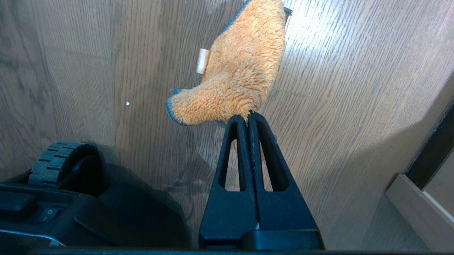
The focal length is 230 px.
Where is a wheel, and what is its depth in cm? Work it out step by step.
Pixel: (57, 159)
Edges: (48, 147), (67, 174)
Apparent size = √((67 - 48)² + (174 - 147)²) = 33 px
Actual size ≈ 6.8 cm
Distance from the camera = focal length · actual size / apparent size = 230 · 6.8 / 33 = 47.4 cm
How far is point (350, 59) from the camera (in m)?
0.433
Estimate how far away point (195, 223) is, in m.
0.651
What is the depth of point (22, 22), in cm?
43.6
